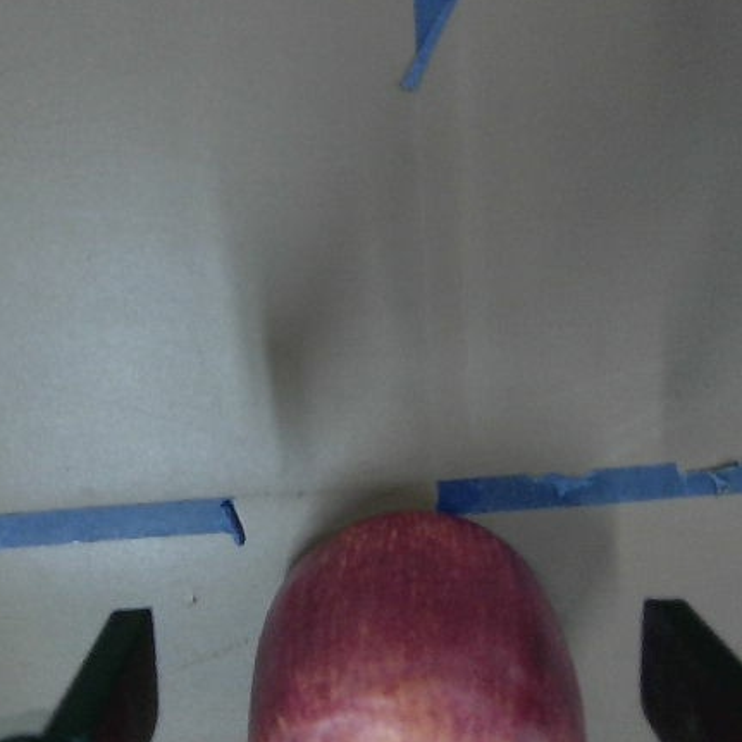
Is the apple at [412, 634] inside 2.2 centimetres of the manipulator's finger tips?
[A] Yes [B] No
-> A
